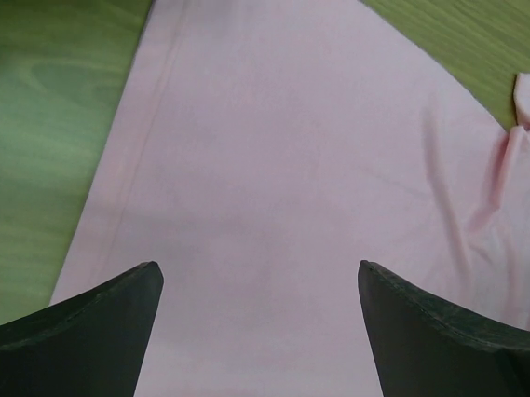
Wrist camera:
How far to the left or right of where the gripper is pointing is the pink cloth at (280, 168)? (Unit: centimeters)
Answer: right 1.2 cm
